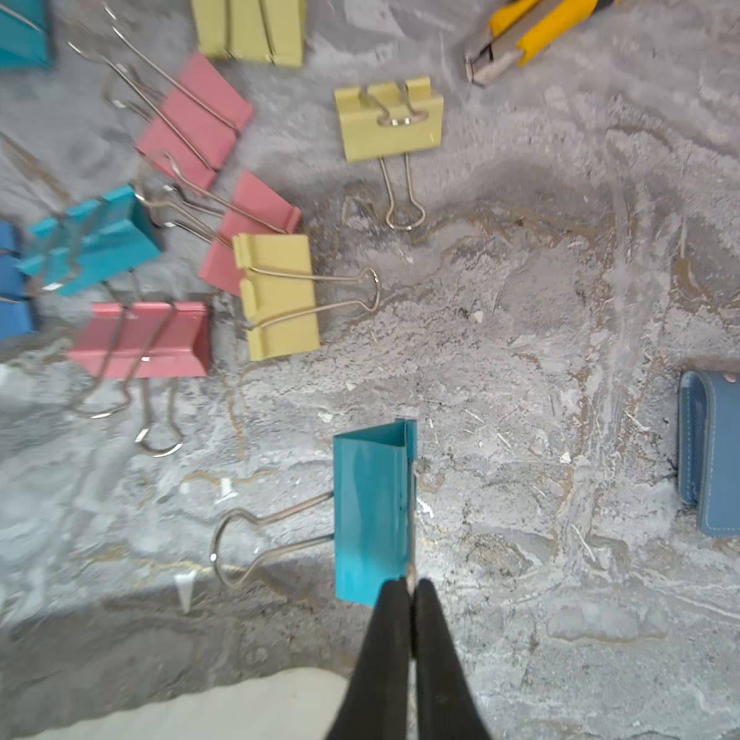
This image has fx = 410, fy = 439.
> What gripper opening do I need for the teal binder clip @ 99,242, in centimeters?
3.9 centimeters
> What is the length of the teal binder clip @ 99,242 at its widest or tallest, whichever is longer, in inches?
2.5 inches
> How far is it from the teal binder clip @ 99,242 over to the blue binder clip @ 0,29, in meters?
0.108 meters
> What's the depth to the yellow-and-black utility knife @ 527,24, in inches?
8.6 inches
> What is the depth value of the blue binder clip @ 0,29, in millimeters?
197 millimeters
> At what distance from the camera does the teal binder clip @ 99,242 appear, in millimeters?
195 millimeters
